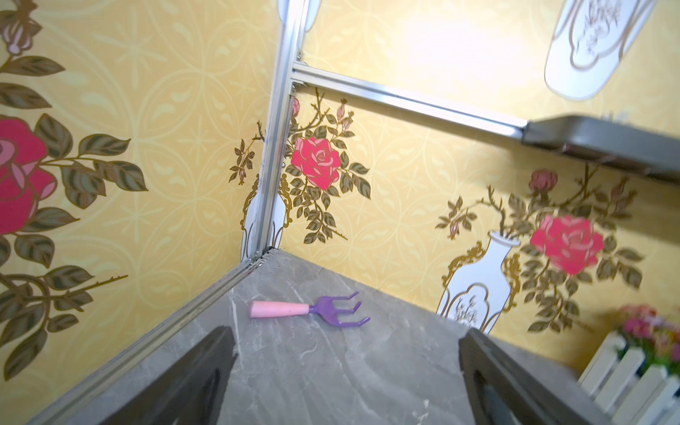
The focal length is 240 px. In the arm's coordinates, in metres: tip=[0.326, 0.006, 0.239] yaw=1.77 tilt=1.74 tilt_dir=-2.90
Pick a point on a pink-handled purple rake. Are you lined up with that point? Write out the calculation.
Pink-handled purple rake: at (309, 310)
Going straight down, the gripper lands: below the picture
Gap right in the picture ≈ -0.005 m
Gap up in the picture ≈ 0.294 m
Picture right, in the arm's axes = (cos(yaw), sin(yaw)) = (cos(1.77), sin(1.77)) = (-0.198, 0.980)
Picture up, in the arm's axes = (-sin(yaw), cos(yaw)) = (-0.980, -0.198)
Move = gap right × picture right + gap up × picture up = -0.005 × (-0.198, 0.980) + 0.294 × (-0.980, -0.198) = (-0.287, -0.063) m
New position = tip + move = (0.326, 0.006) + (-0.287, -0.063) = (0.039, -0.057) m
Distance to move = √((-0.287)² + (-0.063)²) = 0.294 m
Lined up (within 0.02 m)? 0.294 ≥ 0.02, so no
